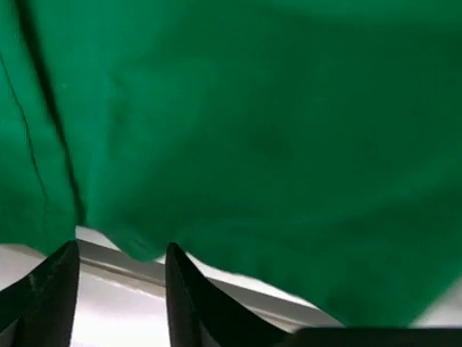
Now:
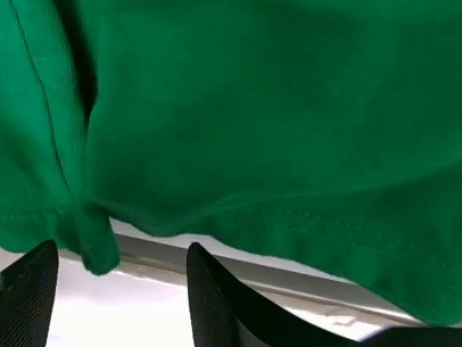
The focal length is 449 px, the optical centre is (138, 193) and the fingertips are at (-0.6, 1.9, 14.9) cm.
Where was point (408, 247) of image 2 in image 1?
[352, 272]
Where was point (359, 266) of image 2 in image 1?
[312, 287]
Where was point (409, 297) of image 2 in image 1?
[355, 317]
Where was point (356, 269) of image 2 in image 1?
[310, 289]
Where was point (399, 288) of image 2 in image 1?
[345, 308]
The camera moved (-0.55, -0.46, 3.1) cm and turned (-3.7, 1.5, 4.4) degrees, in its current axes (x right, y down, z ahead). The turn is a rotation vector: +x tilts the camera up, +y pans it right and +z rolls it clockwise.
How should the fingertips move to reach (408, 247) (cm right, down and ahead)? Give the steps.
Match in image 1: (352, 272)
Lens distortion: small
Without the rotation = (352, 272) rotated by (3.7, -1.5, -4.4) degrees = (340, 226)
Shift in x = 340 - 408 = -68 px
Pixels from centre = 340 - 138 = 202 px
Depth = (focal length · move right - pixels from centre · move ahead) / shift = (449 · (-0.55) - 202 · 3.1) / (-68) = (-246.95 - 626.2) / (-68) = -873.15 / (-68) = 12.8 cm
Right of the camera = (x - centre x) · depth / focal length = (408 - 138) · 12.8 / 449 = 7.7 cm
Down from the camera = (y - centre y) · depth / focal length = (247 - 193) · 12.8 / 449 = 1.5 cm
From the fingertips = (right, down, depth) - fingertips = (7.7, 1.5, 12.8) - (-0.6, 1.9, 14.9) = (8.3, -0.4, -2.1) cm
Between the fingers? no
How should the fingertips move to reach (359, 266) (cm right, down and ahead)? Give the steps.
Match in image 1: (312, 287)
Lens distortion: small
Without the rotation = (312, 287) rotated by (3.7, -1.5, -4.4) degrees = (302, 244)
Shift in x = 302 - 359 = -57 px
Pixels from centre = 302 - 138 = 164 px
Depth = (focal length · move right - pixels from centre · move ahead) / shift = (449 · (-0.55) - 164 · 3.1) / (-57) = (-246.95 - 508.4) / (-57) = -755.35 / (-57) = 13.3 cm
Right of the camera = (x - centre x) · depth / focal length = (359 - 138) · 13.3 / 449 = 6.5 cm
Down from the camera = (y - centre y) · depth / focal length = (266 - 193) · 13.3 / 449 = 2.2 cm
From the fingertips = (right, down, depth) - fingertips = (6.5, 2.2, 13.3) - (-0.6, 1.9, 14.9) = (7.1, 0.3, -1.6) cm
Between the fingers? no
